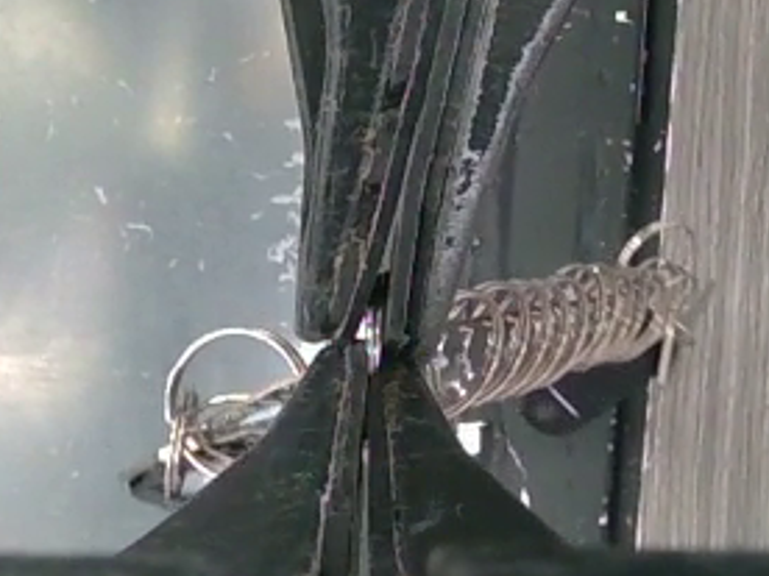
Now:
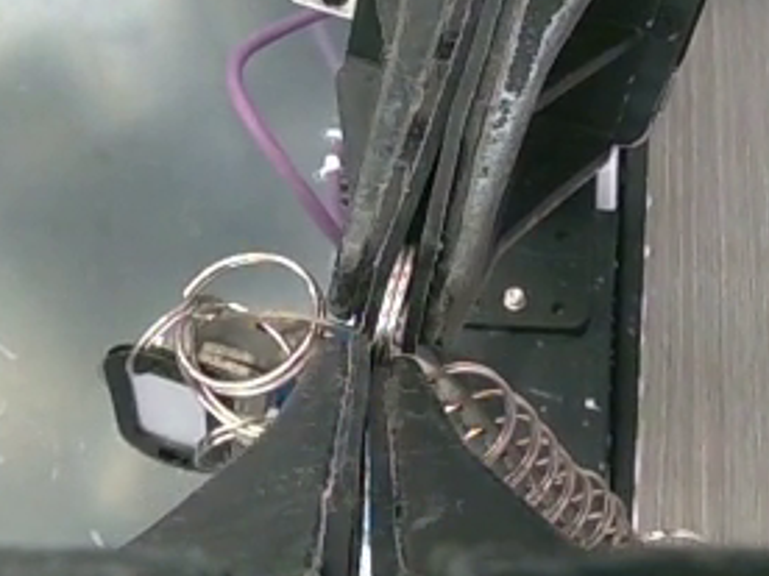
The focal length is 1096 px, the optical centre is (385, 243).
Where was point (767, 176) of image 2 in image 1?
out of view
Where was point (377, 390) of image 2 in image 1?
on the gripper
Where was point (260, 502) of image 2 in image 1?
on the gripper
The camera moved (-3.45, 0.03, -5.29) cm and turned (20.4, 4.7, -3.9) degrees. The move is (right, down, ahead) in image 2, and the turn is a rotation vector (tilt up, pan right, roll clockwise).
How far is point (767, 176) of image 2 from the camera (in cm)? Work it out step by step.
In image 1: out of view, so can't triangulate
Depth by eye: about 53.7 cm
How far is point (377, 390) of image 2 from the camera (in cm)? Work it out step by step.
In image 1: it moves with the camera, so can't triangulate
Depth by eye: about 12.5 cm
